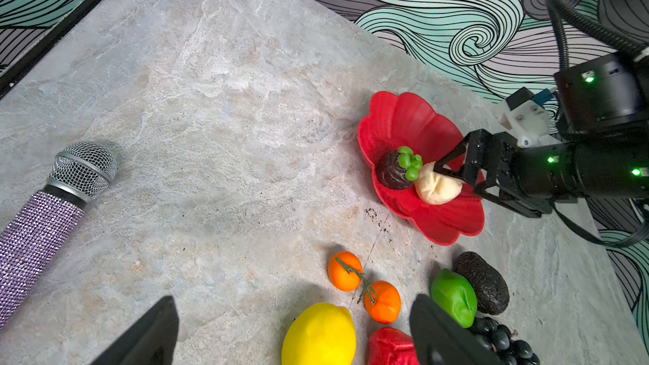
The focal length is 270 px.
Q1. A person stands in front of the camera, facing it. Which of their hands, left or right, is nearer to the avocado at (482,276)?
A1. left

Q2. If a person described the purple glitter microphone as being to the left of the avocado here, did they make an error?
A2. no

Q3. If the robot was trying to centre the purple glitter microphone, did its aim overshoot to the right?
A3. yes

